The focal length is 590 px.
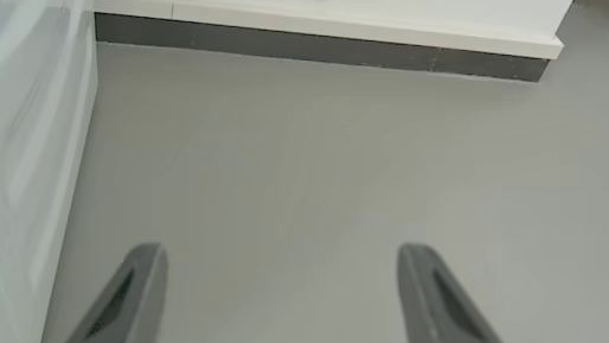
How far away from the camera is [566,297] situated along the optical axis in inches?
25.43

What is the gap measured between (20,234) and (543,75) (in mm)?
867

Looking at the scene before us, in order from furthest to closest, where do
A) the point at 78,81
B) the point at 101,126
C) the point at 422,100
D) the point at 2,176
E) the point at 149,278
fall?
the point at 422,100, the point at 101,126, the point at 78,81, the point at 2,176, the point at 149,278

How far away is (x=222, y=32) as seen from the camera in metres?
0.876

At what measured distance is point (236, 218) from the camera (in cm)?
64.8

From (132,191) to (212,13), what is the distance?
326 millimetres

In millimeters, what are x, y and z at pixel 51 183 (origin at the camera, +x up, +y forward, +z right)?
(-10, 503, -222)

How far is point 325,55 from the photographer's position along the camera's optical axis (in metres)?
0.910

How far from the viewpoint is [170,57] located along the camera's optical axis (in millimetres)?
866

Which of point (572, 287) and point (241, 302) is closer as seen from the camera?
point (241, 302)

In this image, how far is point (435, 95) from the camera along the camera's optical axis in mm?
901

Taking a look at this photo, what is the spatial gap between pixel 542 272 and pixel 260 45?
505 mm

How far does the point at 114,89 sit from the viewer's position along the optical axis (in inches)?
31.01

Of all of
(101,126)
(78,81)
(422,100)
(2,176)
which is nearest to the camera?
(2,176)

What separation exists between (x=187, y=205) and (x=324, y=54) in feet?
1.223

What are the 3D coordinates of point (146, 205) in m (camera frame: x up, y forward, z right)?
(-0.038, 0.639, -0.176)

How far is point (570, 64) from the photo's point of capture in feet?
3.436

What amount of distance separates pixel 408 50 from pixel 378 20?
0.067 m

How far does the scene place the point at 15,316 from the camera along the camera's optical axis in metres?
0.384

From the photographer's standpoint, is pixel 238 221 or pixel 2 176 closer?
pixel 2 176

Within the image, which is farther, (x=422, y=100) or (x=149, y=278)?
(x=422, y=100)

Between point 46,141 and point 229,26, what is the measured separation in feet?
1.504

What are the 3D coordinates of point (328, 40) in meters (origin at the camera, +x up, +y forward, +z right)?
(0.193, 0.897, 0.035)
